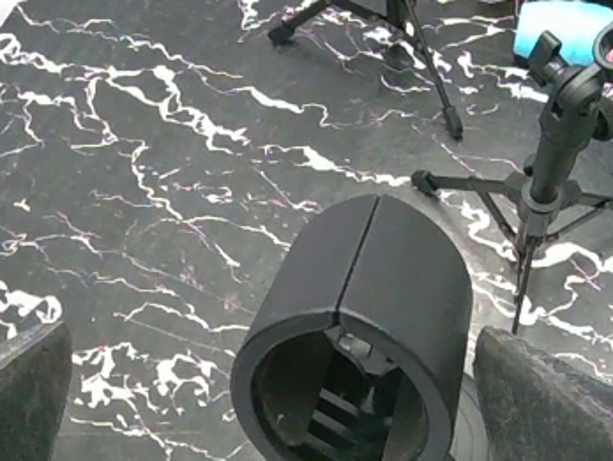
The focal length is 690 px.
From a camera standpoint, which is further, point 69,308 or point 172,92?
point 172,92

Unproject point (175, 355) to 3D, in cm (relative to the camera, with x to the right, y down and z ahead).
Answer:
(-9.3, 8.9, 48.7)

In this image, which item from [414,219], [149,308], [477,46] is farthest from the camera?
[477,46]

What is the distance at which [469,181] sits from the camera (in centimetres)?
47.8

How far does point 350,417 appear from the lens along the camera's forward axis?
0.156 m

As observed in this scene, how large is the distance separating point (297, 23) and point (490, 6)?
0.500 ft

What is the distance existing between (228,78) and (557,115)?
12.89 inches

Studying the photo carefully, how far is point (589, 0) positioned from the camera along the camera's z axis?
0.542m

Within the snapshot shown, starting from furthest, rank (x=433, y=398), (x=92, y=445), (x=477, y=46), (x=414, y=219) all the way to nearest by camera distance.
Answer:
1. (x=477, y=46)
2. (x=92, y=445)
3. (x=414, y=219)
4. (x=433, y=398)

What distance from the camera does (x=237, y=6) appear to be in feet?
1.973

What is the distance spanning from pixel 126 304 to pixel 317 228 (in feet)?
1.273

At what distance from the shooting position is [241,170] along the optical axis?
0.537 metres

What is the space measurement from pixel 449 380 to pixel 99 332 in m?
0.423

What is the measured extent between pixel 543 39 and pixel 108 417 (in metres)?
0.367

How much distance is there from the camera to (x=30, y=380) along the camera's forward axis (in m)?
0.124

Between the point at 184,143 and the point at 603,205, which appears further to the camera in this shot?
the point at 184,143

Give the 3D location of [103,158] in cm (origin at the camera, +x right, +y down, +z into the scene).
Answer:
(-16.7, -5.9, 56.4)

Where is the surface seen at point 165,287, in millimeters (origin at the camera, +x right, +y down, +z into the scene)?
(-105, 42, 509)

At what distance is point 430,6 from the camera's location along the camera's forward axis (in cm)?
56.7

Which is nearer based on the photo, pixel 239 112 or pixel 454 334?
pixel 454 334

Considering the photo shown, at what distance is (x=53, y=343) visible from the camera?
13.7 cm

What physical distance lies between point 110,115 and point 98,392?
0.233 meters

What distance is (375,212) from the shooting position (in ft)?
0.468
